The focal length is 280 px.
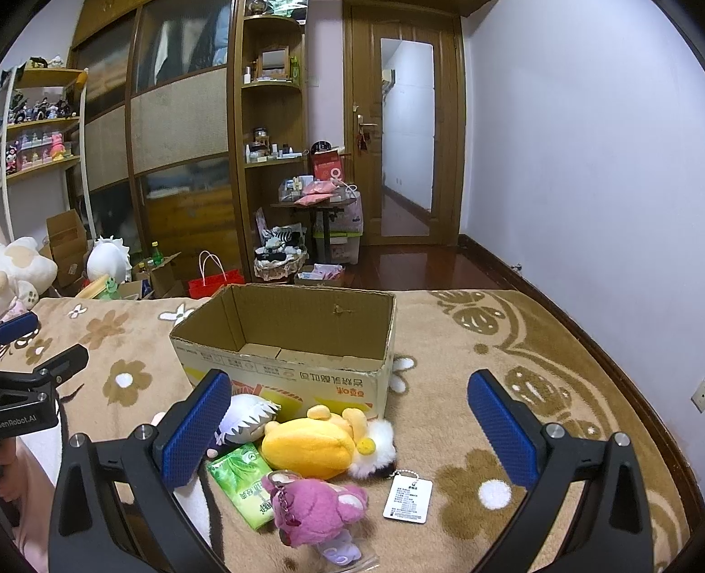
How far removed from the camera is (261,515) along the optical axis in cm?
17.1

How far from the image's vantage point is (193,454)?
0.065m

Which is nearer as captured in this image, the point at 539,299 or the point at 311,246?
the point at 539,299

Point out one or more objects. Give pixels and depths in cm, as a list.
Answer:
- white tag [408,498]: 20.6 cm
- open cardboard box [288,348]: 41.5 cm
- pink plush keychain [315,507]: 13.1 cm
- flowered blanket [487,352]: 37.7 cm
- green tissue pack [242,484]: 18.6 cm
- white-haired doll [247,416]: 21.9 cm

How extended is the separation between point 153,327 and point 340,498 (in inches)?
20.74

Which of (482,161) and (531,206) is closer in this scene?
(531,206)

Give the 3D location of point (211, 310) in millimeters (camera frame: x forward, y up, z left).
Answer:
(346, -32, 192)

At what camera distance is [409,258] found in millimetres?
1983

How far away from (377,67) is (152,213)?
5.827 ft

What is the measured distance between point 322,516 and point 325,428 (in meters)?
0.088

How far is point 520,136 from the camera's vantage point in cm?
123.4

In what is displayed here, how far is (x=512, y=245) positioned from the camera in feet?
4.974

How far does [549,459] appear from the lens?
4.9cm

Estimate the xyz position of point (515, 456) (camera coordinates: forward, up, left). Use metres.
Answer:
(0.061, -0.050, -0.049)

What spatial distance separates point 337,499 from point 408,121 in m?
2.161

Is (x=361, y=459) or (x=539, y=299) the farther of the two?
(x=539, y=299)

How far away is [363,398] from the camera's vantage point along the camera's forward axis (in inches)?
9.30

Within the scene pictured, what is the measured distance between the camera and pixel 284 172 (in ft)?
4.850
